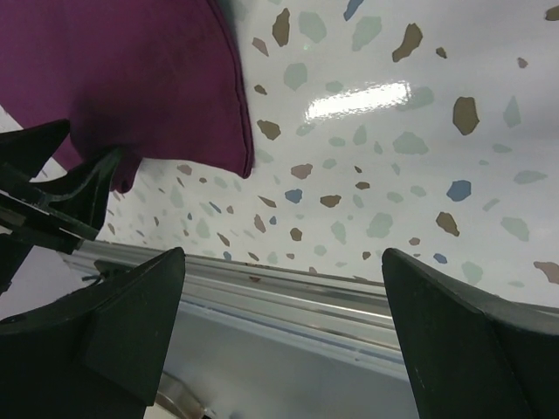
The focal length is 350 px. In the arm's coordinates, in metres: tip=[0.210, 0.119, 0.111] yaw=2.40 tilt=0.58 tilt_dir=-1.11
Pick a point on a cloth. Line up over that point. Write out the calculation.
Cloth: at (142, 74)
Going straight down, the gripper lands at: (371, 155)
Gap right in the picture ≈ -0.198 m
Gap up in the picture ≈ 0.022 m
Picture right, in the arm's axes = (cos(yaw), sin(yaw)) = (cos(2.40), sin(2.40)) = (-0.737, 0.675)
Picture up, in the arm's axes = (-sin(yaw), cos(yaw)) = (-0.675, -0.737)
Move = gap right × picture right + gap up × picture up = -0.198 × (-0.737, 0.675) + 0.022 × (-0.675, -0.737) = (0.131, -0.150) m
New position = tip + move = (0.210, 0.119) + (0.131, -0.150) = (0.341, -0.031) m
Distance to move = √(0.131² + (-0.150)²) = 0.199 m
Lined up before the move (within 0.02 m)? 0.199 ≥ 0.02, so no
